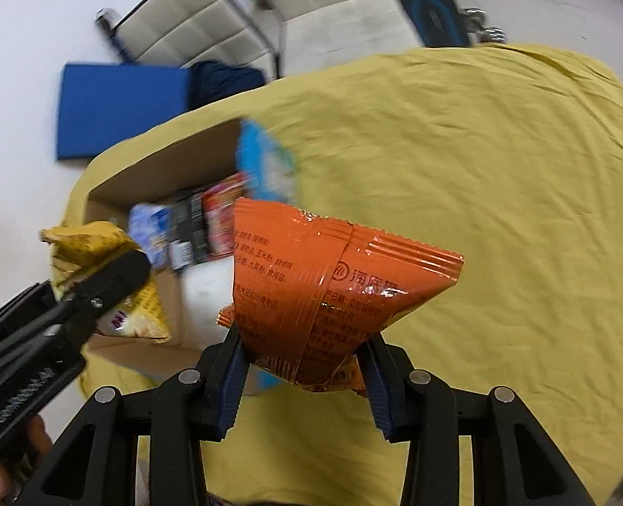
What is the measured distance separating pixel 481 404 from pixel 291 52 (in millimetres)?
947

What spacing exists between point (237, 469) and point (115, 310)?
35.7 cm

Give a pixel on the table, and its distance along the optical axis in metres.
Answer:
(472, 185), 0.261 metres

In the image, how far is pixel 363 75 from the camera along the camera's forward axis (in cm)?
30.4

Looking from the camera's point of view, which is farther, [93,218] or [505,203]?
[93,218]

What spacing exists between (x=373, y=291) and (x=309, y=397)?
0.275 m

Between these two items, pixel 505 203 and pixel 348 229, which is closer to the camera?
pixel 348 229

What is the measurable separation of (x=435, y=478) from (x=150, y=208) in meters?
0.446

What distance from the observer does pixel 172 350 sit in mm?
362

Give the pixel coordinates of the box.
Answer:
(164,171)

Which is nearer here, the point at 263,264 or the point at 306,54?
the point at 263,264

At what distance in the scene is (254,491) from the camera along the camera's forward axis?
12.37 inches

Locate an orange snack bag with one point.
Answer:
[315,284]

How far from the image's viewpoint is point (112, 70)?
55.9cm

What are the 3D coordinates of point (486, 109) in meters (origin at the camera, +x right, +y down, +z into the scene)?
(0.198, -0.159, 0.254)

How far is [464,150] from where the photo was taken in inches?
10.45

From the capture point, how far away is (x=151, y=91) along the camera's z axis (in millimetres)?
669

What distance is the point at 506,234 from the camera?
9.56 inches

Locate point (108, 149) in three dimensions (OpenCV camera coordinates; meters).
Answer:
(-0.482, -0.244, 0.539)

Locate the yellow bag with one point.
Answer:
[93, 256]

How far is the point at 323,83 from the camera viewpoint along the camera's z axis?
31.8 centimetres
